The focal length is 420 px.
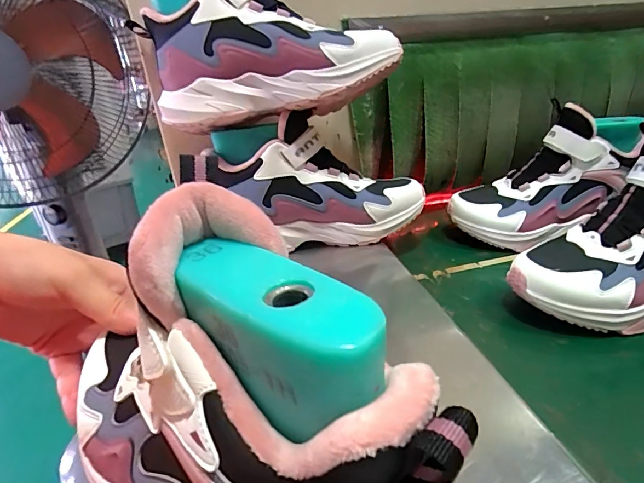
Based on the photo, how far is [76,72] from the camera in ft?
2.638

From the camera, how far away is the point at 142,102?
2.769 ft

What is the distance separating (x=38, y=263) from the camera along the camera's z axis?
0.858 feet

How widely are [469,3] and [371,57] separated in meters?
0.171

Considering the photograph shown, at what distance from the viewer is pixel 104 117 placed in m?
0.844

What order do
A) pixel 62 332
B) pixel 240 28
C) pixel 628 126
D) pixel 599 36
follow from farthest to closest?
pixel 599 36 > pixel 628 126 > pixel 240 28 > pixel 62 332

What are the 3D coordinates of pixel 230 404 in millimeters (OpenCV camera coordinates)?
(-28, 51, 133)

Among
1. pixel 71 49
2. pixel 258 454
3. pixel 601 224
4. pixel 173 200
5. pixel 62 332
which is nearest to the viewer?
pixel 258 454

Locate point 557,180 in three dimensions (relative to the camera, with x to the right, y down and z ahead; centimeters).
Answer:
(28.3, -7.2, 47.6)

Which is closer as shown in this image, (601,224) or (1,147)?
(601,224)

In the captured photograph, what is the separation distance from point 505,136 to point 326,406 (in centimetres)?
58.1

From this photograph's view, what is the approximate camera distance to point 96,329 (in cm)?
30.2

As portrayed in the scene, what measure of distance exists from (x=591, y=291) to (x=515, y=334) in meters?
0.072

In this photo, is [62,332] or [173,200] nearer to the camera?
[173,200]

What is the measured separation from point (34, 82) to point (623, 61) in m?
0.946

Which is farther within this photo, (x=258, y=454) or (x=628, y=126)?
(x=628, y=126)

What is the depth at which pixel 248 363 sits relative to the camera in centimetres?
13.1

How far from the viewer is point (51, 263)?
0.871 feet

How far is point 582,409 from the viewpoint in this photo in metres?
0.283

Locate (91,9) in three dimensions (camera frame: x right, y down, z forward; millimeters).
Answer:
(-404, -410, 777)

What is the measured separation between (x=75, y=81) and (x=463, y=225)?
746 millimetres

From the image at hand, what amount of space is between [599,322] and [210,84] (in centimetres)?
41.3

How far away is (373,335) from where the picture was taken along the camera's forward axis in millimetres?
105
